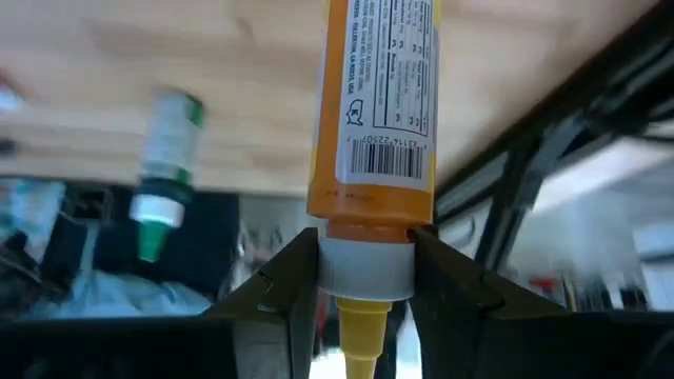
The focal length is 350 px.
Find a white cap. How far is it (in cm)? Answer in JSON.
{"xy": [365, 268], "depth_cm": 8.5}
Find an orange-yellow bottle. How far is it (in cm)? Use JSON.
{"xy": [373, 159], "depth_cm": 8.4}
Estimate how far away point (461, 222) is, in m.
0.450
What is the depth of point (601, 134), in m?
0.224
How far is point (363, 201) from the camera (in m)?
0.083
